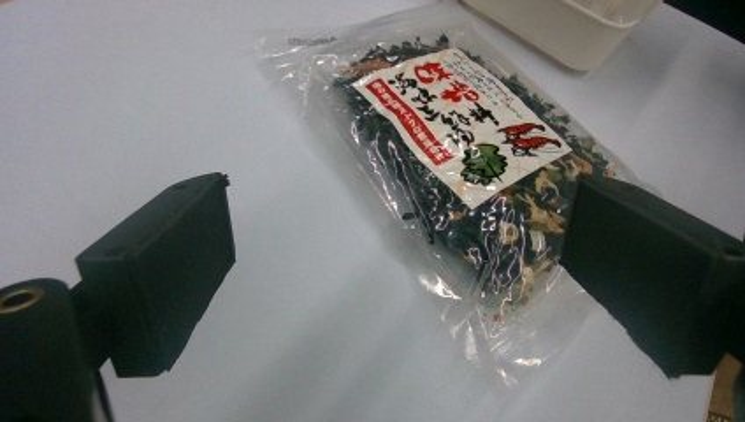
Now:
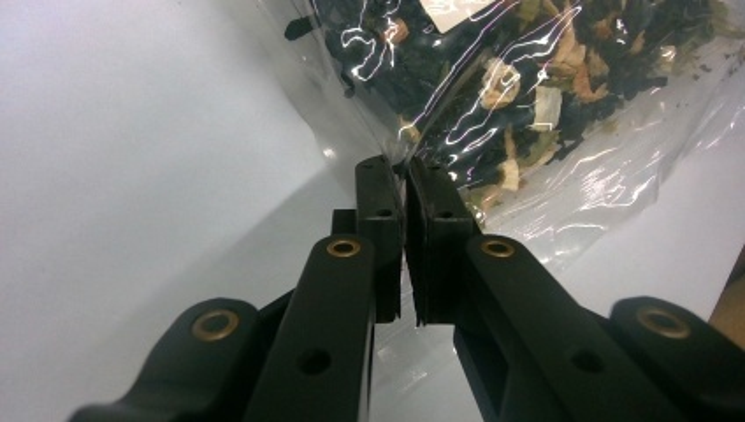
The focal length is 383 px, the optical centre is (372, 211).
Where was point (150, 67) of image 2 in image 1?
[377, 250]
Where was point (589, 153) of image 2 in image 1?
hidden
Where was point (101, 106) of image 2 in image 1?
[362, 270]
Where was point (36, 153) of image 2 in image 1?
[343, 295]
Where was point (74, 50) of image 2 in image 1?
[348, 248]
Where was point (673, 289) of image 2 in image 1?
hidden
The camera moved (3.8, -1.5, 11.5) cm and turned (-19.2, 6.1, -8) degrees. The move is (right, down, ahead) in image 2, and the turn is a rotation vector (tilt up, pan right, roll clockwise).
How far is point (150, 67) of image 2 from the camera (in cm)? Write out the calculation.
Same point in image 1: (377, 250)
Lens distortion: small
With the camera's turn undone = (377, 250) rotated by (19.2, -6.1, 8) degrees = (339, 117)
Parallax in x = 339 - 150 = 189 px
Pixels from centre = 339 - 372 = -33 px
Depth = (focal length * move right - pixels from centre * move ahead) / parallax = (383 * 3.8 - (-33) * 11.5) / 189 = (1455.4 - (-379.5)) / 189 = 1834.9 / 189 = 9.7 cm
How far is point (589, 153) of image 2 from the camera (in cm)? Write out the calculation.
Same point in image 1: hidden, so can't triangulate
Depth by eye: about 12.8 cm
